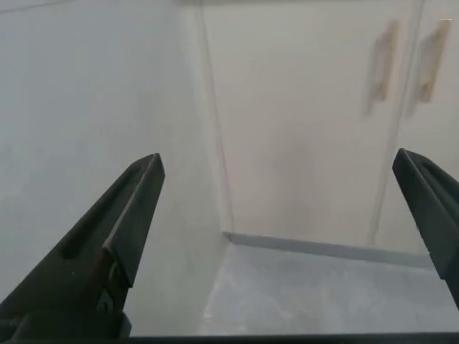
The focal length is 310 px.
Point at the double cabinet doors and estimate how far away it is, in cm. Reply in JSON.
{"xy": [336, 124], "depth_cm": 63.4}
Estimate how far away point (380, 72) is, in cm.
55.7
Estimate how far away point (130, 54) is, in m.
0.46
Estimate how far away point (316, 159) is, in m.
0.69
